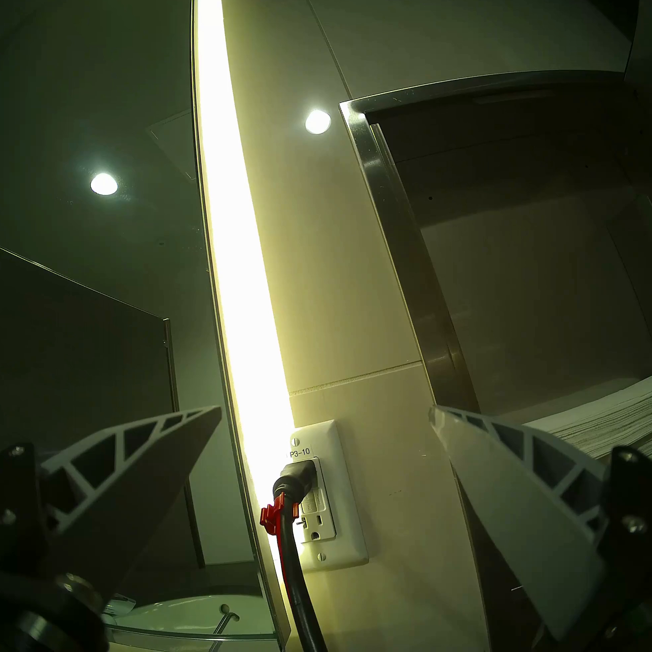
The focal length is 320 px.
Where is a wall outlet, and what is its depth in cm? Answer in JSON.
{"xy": [328, 531], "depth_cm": 25.2}
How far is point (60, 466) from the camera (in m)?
0.061
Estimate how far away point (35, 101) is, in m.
1.124
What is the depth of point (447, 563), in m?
0.241
